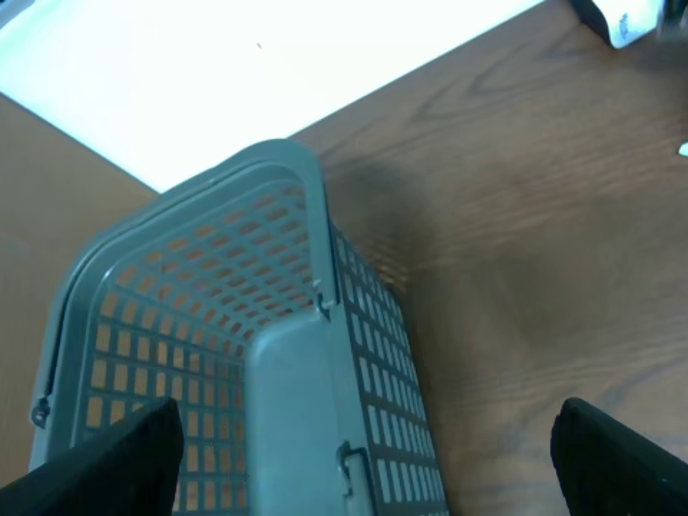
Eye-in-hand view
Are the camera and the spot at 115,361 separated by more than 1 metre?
No.

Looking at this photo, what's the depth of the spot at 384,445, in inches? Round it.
12 inches.

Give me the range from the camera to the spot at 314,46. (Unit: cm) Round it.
69 centimetres.

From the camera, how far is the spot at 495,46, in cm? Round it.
67 centimetres.

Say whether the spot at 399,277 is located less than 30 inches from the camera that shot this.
Yes.

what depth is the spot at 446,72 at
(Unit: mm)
697 millimetres.

